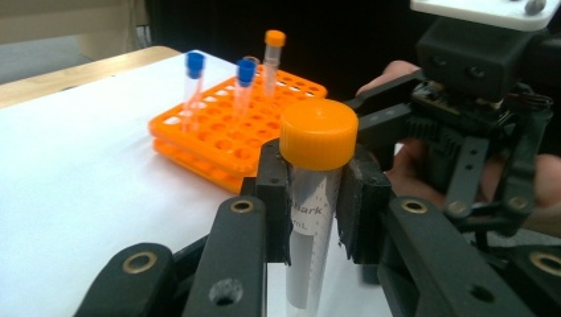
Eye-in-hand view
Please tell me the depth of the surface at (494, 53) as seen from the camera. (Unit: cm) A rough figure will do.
13

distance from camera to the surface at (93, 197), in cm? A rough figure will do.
27

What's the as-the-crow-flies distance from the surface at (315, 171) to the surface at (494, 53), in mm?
113

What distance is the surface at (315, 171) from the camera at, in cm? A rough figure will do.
8

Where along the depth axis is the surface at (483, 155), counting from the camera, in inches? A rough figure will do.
5

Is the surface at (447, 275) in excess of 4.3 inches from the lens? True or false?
False

